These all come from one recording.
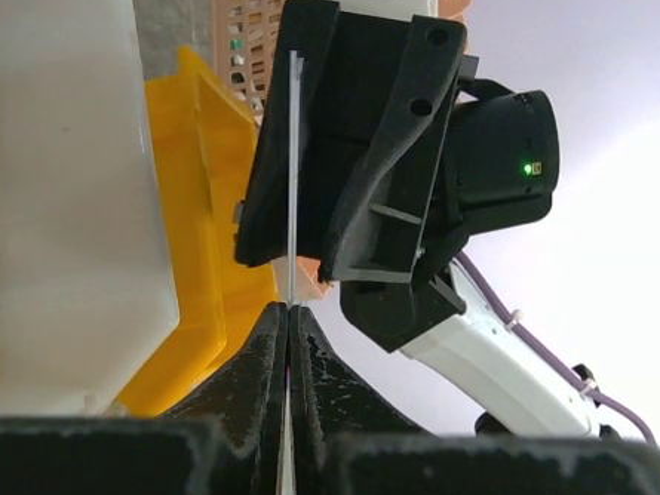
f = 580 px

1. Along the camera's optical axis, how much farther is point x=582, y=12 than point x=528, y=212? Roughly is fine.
Approximately 57 cm.
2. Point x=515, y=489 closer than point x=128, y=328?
Yes.
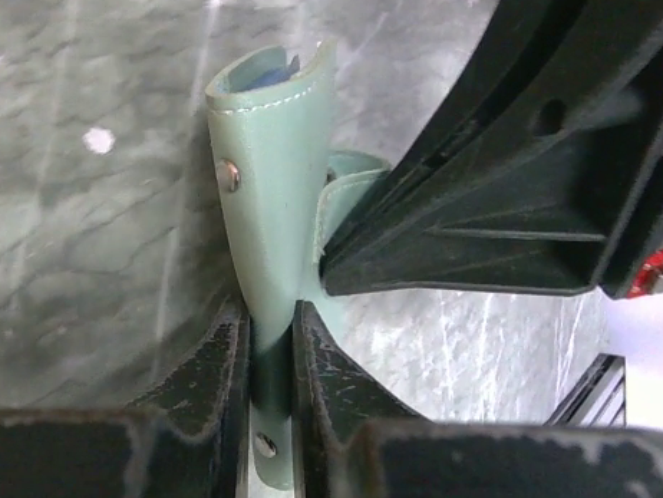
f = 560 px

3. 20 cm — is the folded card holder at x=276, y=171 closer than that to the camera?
Yes.
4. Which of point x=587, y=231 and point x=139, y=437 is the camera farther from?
Point x=587, y=231.
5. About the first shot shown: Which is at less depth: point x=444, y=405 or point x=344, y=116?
Point x=344, y=116.
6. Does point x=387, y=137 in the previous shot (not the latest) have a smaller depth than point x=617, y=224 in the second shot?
No.
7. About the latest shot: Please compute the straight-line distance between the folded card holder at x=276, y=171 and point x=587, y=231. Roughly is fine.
Approximately 9 cm.
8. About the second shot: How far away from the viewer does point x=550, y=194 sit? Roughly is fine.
Approximately 16 cm.
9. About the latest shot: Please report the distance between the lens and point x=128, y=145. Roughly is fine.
Approximately 14 cm.
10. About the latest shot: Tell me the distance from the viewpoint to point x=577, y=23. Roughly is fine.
Approximately 13 cm.
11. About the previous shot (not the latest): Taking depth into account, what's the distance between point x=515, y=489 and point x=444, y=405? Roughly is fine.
Approximately 95 cm.
